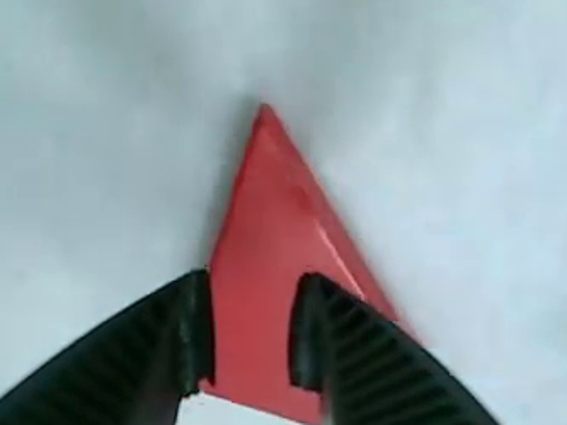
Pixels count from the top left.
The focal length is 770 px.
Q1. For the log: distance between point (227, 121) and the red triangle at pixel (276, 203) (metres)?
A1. 0.017 m

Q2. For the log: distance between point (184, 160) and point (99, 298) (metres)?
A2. 0.042 m

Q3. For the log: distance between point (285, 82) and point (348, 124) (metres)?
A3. 0.013 m

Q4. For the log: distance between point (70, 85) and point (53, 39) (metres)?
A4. 0.009 m

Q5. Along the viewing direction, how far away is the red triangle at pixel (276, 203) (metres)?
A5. 0.134 m

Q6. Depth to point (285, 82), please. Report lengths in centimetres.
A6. 12.7 cm

